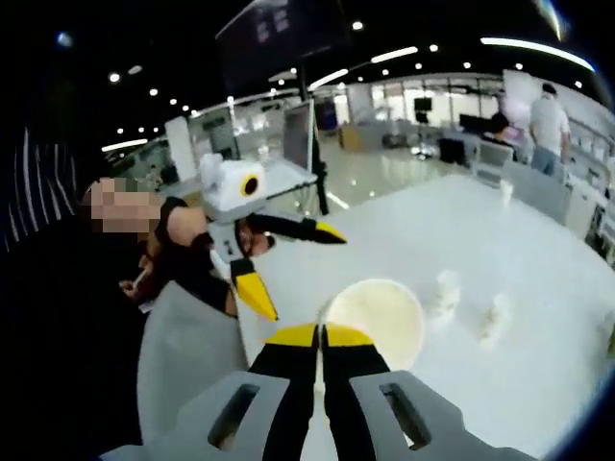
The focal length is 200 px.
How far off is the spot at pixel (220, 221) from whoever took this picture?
Around 211 millimeters.
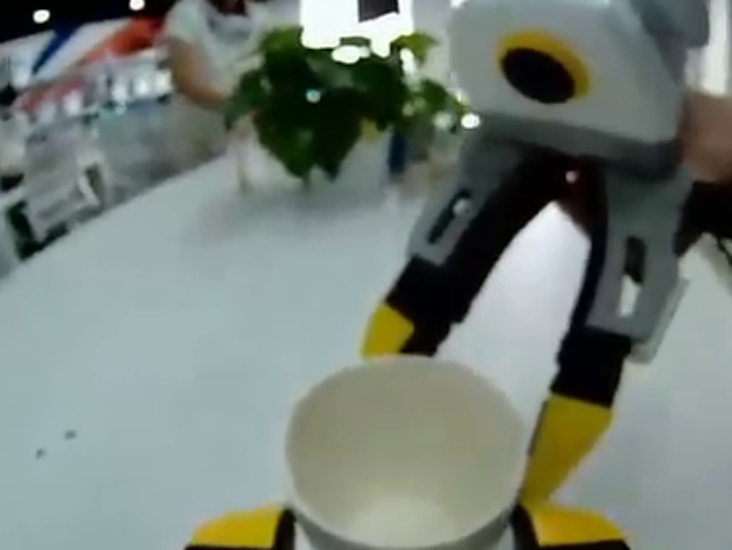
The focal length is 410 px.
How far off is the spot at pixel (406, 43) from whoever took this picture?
Around 610 millimeters.
